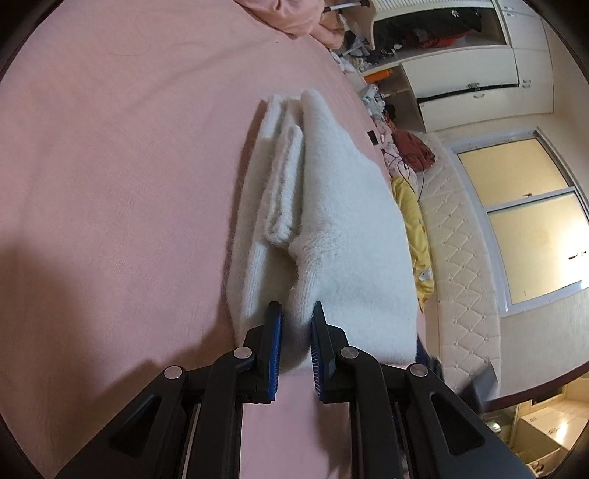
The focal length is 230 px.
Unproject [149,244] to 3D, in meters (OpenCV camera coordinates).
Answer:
(-0.078, -0.003, 0.105)

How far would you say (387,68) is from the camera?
1.08m

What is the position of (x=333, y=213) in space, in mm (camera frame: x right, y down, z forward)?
(25, -24, 143)

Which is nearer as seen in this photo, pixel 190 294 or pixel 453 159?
pixel 190 294

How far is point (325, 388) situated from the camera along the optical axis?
0.07 m

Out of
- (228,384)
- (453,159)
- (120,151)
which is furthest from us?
(453,159)

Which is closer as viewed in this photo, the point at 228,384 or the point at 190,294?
the point at 228,384

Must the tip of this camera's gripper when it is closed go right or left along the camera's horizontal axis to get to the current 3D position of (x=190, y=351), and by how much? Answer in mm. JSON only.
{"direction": "left", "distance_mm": 59}

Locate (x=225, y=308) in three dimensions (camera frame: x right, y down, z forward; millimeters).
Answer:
(-45, 38, 139)

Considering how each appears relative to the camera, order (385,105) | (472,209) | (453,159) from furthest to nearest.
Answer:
(385,105) → (453,159) → (472,209)

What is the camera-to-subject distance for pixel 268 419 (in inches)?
5.74

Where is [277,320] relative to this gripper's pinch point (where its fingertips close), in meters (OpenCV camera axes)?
(-0.008, -0.001, -0.025)

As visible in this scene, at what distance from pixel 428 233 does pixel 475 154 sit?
2.785ft

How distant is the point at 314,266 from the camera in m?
0.12

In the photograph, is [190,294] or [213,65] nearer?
[190,294]

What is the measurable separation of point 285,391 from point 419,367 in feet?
0.46

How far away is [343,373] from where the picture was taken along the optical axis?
0.07 meters

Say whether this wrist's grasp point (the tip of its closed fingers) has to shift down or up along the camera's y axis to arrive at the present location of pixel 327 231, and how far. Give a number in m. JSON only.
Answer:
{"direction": "up", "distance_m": 0.046}

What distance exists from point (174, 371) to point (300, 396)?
0.16 metres

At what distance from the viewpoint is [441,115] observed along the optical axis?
4.012 ft

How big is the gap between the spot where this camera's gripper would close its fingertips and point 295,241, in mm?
40

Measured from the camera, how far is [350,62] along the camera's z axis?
41.28 inches

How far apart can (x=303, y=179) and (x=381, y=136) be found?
1367 millimetres

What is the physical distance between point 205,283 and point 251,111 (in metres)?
0.19

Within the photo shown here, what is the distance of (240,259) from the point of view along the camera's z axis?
0.15m

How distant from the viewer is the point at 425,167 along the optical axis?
1269 millimetres

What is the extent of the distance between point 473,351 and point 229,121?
1191 millimetres
